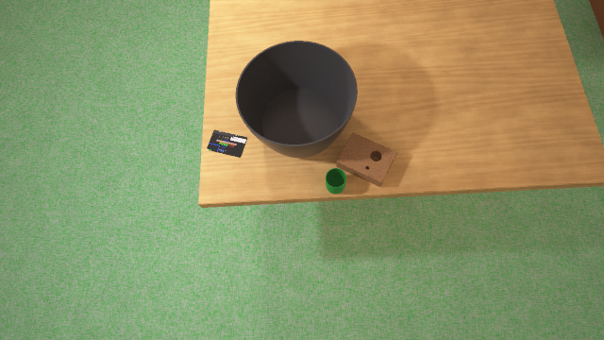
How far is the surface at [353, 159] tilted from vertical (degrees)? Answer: 90°
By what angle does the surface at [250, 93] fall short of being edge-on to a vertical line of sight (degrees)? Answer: 13°
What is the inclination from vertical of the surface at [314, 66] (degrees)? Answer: 14°
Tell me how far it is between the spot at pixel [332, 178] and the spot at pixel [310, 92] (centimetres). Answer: 23.0 cm
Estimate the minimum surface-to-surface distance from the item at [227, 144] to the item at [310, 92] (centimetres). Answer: 3.6 cm
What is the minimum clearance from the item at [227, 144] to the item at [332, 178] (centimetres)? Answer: 20.7 cm
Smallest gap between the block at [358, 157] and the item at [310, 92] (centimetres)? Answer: 2.3 cm
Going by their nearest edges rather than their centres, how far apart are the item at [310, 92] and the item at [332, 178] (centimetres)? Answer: 4.6 cm
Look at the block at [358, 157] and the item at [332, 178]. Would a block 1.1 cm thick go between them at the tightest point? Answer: yes
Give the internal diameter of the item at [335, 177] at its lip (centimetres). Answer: 4.2 cm
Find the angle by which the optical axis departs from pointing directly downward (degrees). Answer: 22°
